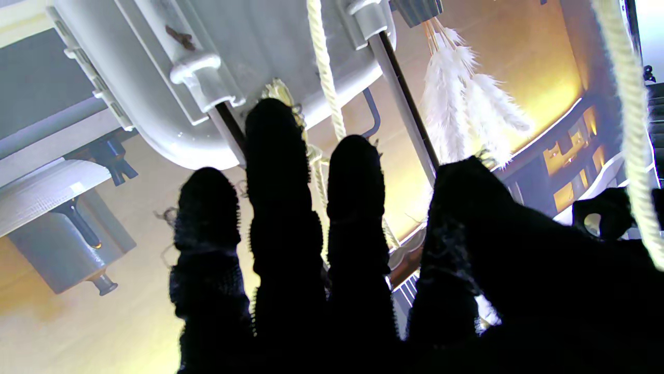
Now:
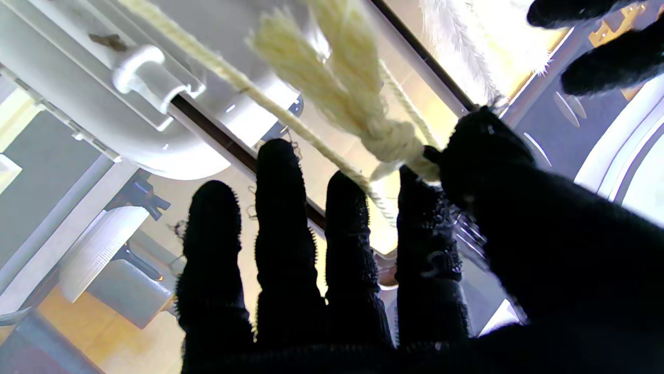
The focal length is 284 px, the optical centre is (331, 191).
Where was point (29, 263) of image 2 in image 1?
out of view
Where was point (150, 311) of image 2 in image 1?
[73, 277]
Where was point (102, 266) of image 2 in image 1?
[37, 215]
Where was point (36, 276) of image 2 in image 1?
out of view
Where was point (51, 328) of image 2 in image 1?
out of view
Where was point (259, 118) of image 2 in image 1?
hidden
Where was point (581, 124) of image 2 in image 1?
hidden
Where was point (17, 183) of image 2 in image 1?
out of view
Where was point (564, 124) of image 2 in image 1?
hidden
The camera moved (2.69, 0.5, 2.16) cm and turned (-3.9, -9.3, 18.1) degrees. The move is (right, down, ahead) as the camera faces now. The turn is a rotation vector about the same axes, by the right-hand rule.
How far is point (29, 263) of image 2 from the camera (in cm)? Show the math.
Match in image 1: out of view, so can't triangulate
Depth ≈ 34.4 cm
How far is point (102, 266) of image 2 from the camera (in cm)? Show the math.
Match in image 1: (37, 215)
Lens distortion: too large to triangulate
Depth ≈ 35.7 cm
